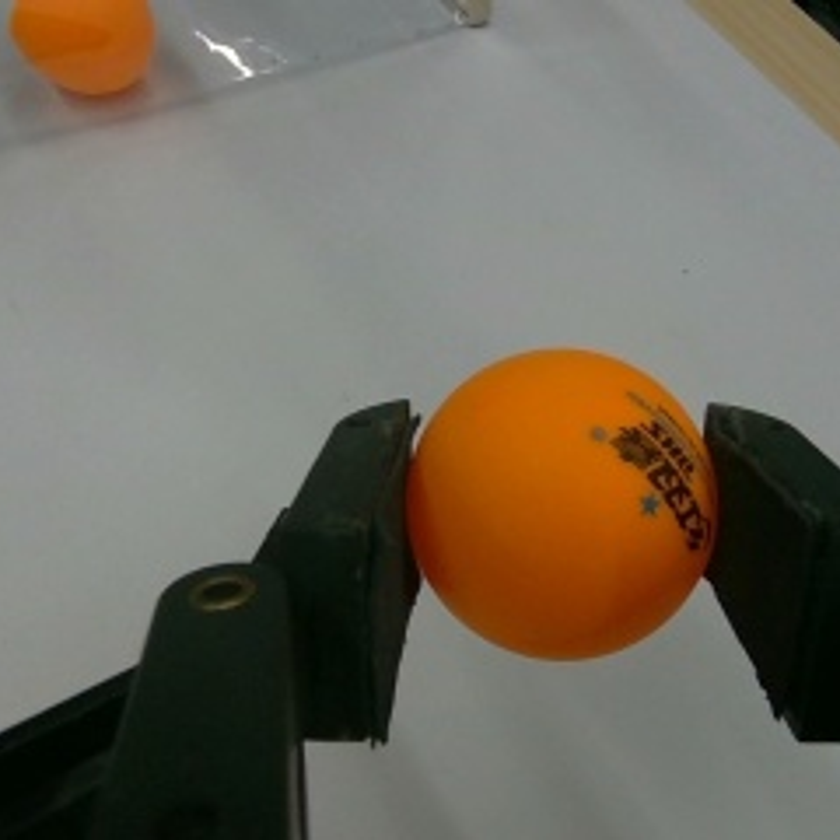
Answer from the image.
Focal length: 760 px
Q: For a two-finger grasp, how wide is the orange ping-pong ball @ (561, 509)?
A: 3.6 cm
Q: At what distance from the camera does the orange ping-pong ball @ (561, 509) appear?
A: 8.1 cm
